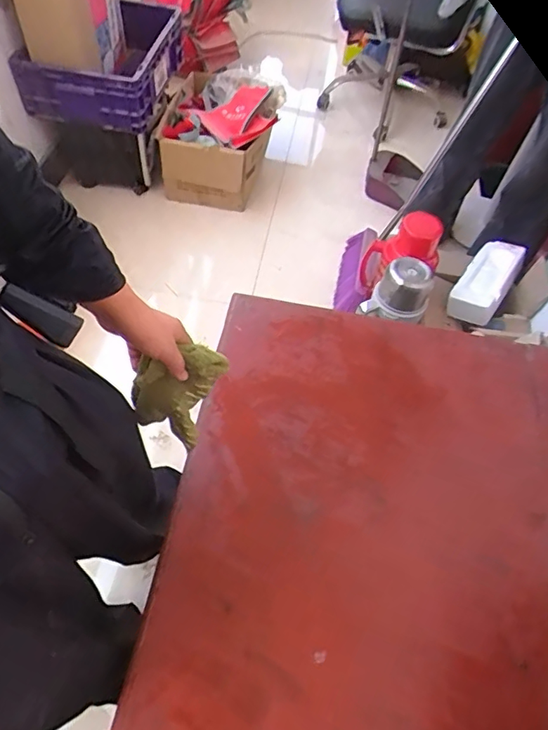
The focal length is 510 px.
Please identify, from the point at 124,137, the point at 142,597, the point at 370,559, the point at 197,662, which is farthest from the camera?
the point at 124,137

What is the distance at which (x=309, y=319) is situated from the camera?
2.999 ft

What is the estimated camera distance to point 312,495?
2.396 feet

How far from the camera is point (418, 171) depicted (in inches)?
69.71

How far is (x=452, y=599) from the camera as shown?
0.66 metres

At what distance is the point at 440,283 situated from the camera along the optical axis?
4.835 feet

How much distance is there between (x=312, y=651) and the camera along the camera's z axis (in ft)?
2.04

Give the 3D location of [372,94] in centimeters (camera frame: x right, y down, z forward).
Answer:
(43.5, -120.3, 225.3)

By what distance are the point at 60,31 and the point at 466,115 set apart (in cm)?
119.0

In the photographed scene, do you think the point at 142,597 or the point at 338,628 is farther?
the point at 142,597

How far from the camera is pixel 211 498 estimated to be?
721mm

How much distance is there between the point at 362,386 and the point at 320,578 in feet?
1.02

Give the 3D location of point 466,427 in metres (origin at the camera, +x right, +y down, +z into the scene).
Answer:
(0.299, 0.097, 0.790)

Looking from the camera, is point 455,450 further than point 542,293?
No

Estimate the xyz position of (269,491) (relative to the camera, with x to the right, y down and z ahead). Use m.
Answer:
(-0.007, 0.183, 0.731)

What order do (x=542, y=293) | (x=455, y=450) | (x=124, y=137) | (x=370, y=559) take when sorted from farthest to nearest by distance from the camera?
1. (x=124, y=137)
2. (x=542, y=293)
3. (x=455, y=450)
4. (x=370, y=559)

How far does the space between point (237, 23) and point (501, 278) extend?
5.841 ft

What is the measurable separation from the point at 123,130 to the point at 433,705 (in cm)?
169.8

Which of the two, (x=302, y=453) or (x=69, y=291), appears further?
(x=302, y=453)

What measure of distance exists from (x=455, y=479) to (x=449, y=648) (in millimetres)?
221

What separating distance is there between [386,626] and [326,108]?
6.467ft

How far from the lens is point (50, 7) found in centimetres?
147.0

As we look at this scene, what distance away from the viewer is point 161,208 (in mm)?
1826
